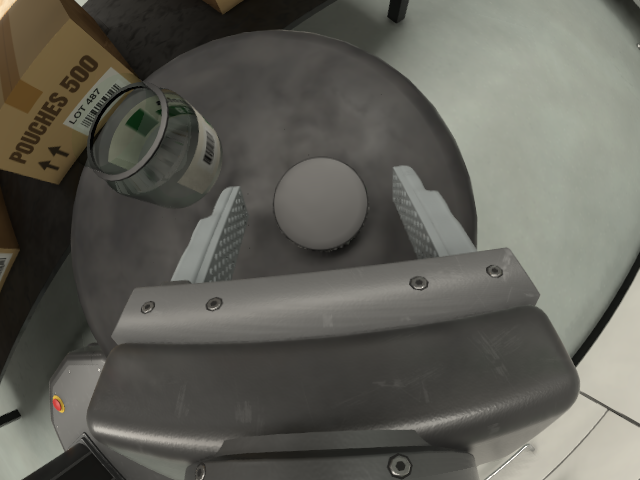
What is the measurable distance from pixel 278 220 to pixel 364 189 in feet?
0.168

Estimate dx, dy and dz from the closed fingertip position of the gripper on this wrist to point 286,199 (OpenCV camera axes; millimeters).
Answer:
(-18, 2, 12)

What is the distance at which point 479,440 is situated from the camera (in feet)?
0.141

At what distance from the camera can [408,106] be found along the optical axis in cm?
18.8

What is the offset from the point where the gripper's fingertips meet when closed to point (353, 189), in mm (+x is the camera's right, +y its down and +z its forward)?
(20, -3, 10)

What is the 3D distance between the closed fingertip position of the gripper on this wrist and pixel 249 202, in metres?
0.052

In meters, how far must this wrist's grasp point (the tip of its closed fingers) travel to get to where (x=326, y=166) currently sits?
0.021

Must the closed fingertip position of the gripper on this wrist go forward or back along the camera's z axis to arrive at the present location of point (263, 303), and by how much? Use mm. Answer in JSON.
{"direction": "back", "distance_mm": 89}

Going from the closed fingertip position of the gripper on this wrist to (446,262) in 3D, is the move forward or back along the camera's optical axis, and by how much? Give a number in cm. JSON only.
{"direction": "back", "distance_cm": 8.7}

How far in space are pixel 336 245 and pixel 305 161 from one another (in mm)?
51

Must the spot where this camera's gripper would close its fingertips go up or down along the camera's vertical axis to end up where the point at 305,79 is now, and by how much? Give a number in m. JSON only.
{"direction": "up", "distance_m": 0.084}

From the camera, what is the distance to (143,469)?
48.6cm

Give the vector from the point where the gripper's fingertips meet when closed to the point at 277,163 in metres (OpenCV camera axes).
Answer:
(-0.026, -0.023, 0.029)

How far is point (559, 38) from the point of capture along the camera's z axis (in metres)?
0.731

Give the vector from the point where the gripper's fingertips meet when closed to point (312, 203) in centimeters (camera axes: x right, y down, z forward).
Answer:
(-0.3, 0.5, 1.1)

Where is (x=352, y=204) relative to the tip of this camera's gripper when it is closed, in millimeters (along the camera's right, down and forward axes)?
(19, 6, 10)

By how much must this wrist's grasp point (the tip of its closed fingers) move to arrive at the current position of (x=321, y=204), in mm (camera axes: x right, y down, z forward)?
(2, 6, 11)

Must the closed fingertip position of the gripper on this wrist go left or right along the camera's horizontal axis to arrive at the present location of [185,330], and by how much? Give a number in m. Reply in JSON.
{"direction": "left", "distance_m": 0.031}

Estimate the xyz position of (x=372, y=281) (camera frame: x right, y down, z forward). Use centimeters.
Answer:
(1.3, 1.0, 7.4)

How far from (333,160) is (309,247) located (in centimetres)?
5.1
